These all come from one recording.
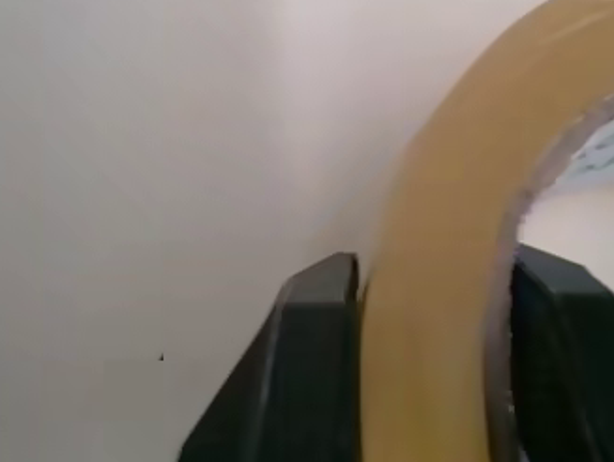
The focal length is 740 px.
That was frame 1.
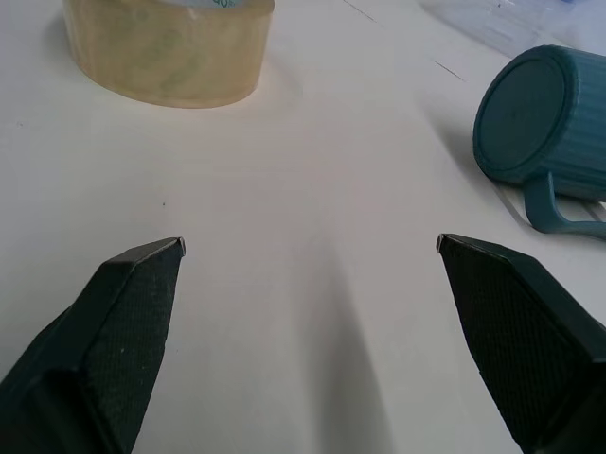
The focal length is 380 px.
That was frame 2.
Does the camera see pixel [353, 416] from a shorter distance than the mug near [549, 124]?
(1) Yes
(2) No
1
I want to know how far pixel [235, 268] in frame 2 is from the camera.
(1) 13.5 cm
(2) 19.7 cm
1
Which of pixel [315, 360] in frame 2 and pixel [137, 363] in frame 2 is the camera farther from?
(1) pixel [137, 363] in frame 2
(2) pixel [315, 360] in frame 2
2
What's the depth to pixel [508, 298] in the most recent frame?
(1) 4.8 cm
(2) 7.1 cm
2
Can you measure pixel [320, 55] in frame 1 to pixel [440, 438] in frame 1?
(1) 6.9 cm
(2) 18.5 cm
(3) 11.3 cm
1
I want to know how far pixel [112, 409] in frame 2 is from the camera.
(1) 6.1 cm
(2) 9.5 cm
1
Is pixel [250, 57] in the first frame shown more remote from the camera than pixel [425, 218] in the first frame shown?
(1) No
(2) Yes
2
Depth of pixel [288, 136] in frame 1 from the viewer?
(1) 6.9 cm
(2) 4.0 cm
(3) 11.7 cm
3
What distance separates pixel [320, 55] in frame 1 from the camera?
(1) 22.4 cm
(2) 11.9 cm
2
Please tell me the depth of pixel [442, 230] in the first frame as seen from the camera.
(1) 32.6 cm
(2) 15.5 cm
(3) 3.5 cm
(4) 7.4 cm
4
